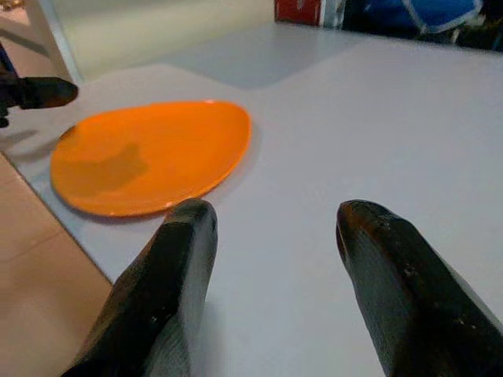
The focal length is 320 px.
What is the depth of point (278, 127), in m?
0.379
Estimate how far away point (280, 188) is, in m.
0.290
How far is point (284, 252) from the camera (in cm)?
23.1
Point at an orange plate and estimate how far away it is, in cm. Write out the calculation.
Position in the image: (137, 160)
Edge pixels: (51, 175), (248, 141)
Size in pixels = √((248 − 51)² + (175 − 141)²) = 200 px
True size ≈ 20.5 cm
Distance = focal length × true size ÷ size in pixels = 320 × 20.5 ÷ 200 = 32.8 cm
